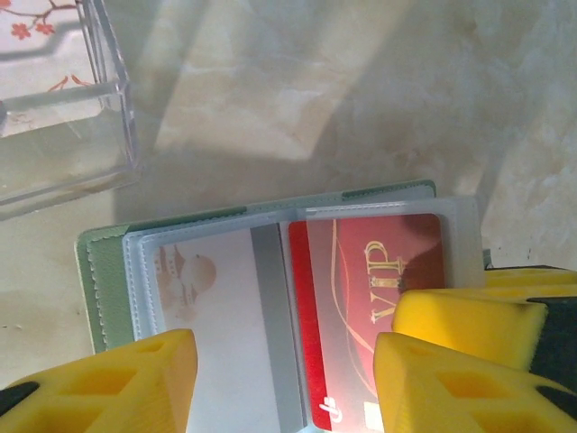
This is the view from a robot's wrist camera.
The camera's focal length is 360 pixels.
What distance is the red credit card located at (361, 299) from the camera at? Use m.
About 0.117 m
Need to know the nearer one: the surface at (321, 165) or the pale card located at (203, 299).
The pale card located at (203, 299)
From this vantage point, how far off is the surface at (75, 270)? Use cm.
About 11.3 cm
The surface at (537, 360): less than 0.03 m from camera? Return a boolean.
False
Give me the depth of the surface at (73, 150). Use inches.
About 4.3 in
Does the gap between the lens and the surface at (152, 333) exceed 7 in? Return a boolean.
False
